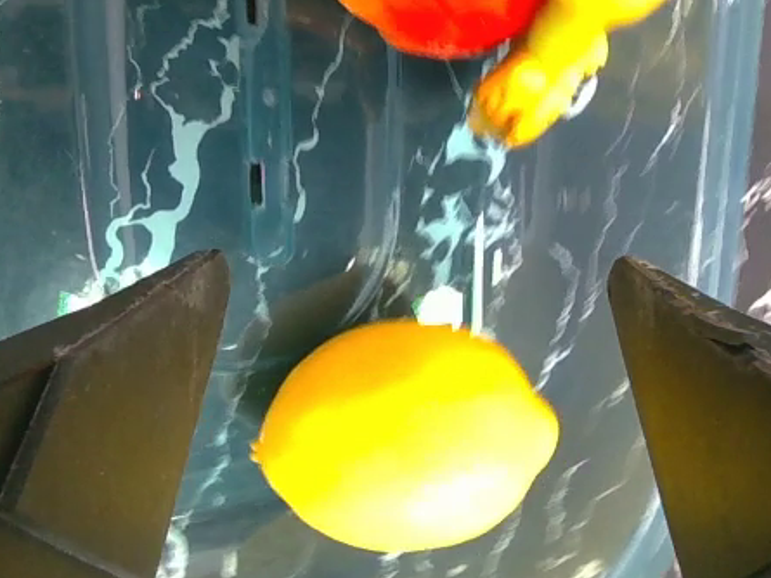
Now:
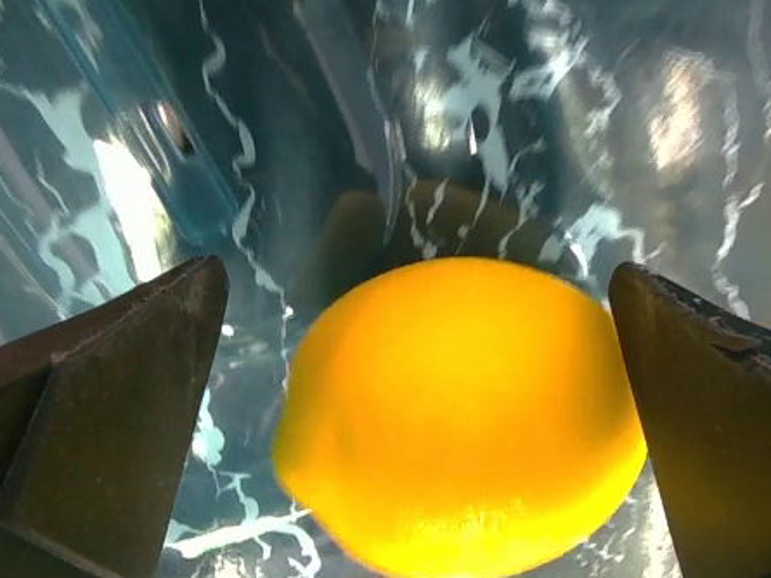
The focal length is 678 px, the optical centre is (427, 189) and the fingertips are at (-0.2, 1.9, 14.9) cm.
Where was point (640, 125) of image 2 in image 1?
[525, 286]
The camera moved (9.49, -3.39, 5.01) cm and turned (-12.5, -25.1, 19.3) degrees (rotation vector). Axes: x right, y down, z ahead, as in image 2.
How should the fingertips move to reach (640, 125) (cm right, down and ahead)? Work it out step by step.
Match in image 1: (525, 286)
Lens distortion: small
Corrected for the turn = (525, 286) rotated by (12.5, 25.1, -19.3) degrees = (874, 40)
Disparity in x = 874 - 640 = 234 px
Pixels from centre = 874 - 427 = 447 px
Depth = (focal length * move right - pixels from centre * move ahead) / disparity = (678 * 9.49 - 447 * 5.01) / 234 = (6434.22 - 2239.47) / 234 = 4194.75 / 234 = 17.9 cm
Right of the camera = (x - centre x) * depth / focal length = (640 - 427) * 17.9 / 678 = 5.6 cm
Down from the camera = (y - centre y) * depth / focal length = (125 - 189) * 17.9 / 678 = -1.7 cm
Offset = (right, down, depth) - fingertips = (5.6, -1.7, 17.9) - (-0.2, 1.9, 14.9) = (5.8, -3.6, 3.0) cm
Between the fingers? no
